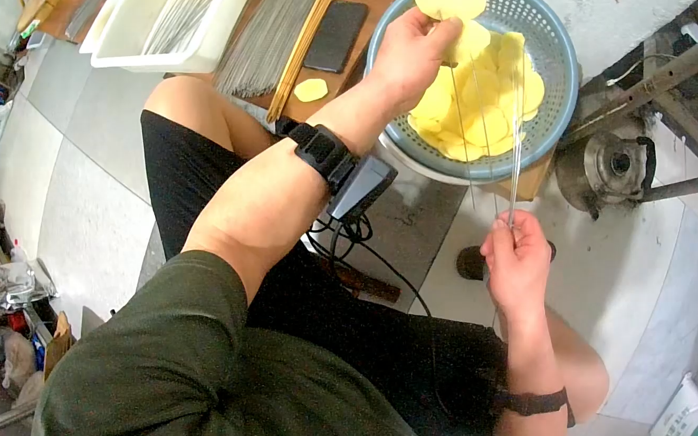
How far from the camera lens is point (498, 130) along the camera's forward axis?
48.8 cm

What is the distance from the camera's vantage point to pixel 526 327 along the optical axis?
29.5cm

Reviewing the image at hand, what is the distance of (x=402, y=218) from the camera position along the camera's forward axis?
2.608 feet

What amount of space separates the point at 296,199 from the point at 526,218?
0.811 ft

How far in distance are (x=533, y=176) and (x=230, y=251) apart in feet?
1.811

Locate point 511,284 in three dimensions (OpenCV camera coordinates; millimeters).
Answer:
(169, 71, 304)

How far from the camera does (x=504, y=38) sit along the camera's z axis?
448mm

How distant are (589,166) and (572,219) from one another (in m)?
0.187

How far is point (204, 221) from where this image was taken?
0.883 feet

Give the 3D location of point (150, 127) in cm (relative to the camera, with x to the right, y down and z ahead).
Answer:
(-27.2, -12.0, 36.8)

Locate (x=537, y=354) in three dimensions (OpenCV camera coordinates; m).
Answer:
(0.204, 0.152, 0.290)

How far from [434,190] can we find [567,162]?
353mm

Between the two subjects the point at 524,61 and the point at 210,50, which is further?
the point at 210,50

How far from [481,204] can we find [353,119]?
0.574 meters

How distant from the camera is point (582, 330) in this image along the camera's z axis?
0.720 meters

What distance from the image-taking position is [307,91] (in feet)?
1.696

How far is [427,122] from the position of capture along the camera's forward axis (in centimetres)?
53.2

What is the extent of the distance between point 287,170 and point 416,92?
143 millimetres

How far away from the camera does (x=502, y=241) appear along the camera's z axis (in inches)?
12.79
